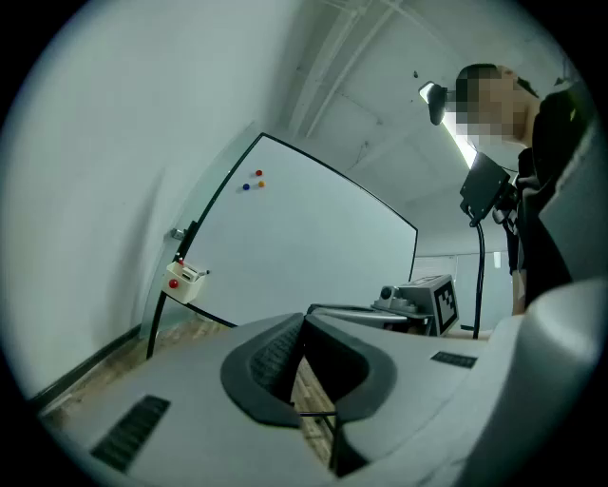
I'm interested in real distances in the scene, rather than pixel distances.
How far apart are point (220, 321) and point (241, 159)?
0.720 meters

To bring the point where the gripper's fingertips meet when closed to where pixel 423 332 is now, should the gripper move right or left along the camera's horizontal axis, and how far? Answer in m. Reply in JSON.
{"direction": "right", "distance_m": 0.119}

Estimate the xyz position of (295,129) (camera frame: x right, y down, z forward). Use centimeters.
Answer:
(-13.5, -199.4, 215.8)

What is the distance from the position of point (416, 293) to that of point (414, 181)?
3510mm

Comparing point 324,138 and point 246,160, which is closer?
point 246,160

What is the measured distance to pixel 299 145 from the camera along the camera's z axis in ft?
8.210

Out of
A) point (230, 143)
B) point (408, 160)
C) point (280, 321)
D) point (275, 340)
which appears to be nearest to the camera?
point (275, 340)

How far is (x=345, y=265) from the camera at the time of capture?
0.660 metres

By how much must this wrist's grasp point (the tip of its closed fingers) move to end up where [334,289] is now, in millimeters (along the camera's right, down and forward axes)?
(135, 163, 518)

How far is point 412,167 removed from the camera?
7.237 feet

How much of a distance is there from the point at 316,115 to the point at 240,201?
7.606 feet

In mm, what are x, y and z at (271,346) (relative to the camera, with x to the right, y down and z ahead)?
(-17, 56, 66)

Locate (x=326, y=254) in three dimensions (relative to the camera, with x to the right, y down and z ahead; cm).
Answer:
(10.3, 5.5, 63.9)

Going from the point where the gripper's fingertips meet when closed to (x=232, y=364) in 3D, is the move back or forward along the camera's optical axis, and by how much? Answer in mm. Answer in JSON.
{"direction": "back", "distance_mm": 65}

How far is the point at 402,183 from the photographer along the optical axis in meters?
2.671

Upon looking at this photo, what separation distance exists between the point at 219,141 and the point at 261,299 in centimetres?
129.6

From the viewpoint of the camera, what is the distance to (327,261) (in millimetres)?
636

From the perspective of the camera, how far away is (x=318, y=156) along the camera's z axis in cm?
261.8

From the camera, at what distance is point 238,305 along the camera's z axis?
0.506 meters

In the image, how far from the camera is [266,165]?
624mm

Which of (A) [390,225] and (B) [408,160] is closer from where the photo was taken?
(A) [390,225]

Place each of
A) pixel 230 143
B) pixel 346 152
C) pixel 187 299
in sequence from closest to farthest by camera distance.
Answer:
pixel 187 299 → pixel 230 143 → pixel 346 152

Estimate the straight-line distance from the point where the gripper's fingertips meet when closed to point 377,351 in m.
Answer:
0.063

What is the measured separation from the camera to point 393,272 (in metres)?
0.746

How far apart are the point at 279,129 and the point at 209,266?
281.9cm

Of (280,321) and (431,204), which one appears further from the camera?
(431,204)

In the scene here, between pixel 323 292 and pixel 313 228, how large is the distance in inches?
11.34
